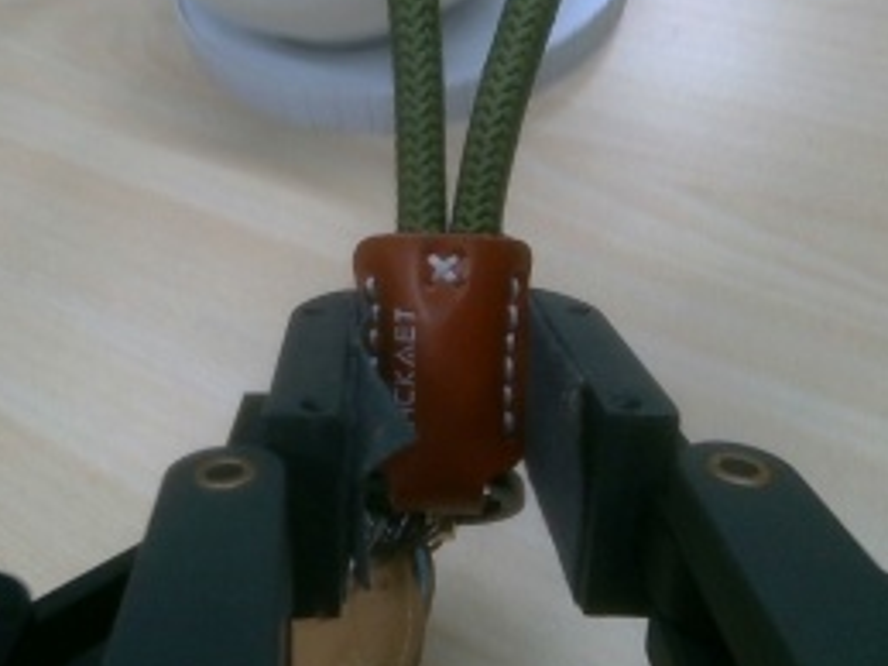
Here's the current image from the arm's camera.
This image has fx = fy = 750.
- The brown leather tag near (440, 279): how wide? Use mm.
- 16 millimetres
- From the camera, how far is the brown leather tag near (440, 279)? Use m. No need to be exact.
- 0.08 metres
